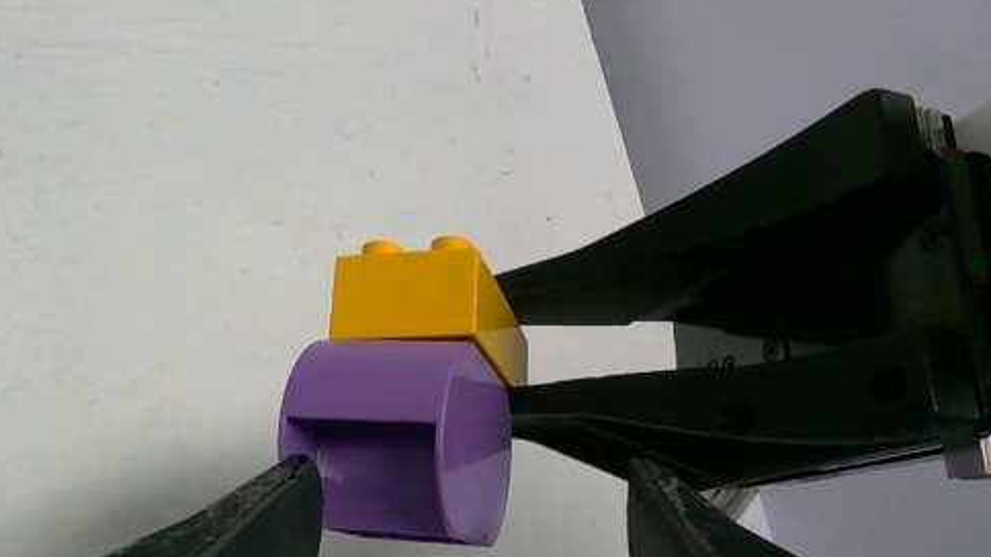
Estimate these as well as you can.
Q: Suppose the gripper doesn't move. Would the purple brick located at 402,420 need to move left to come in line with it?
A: No
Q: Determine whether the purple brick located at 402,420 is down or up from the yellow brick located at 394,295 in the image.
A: Down
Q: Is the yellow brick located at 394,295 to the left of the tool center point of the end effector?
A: Yes
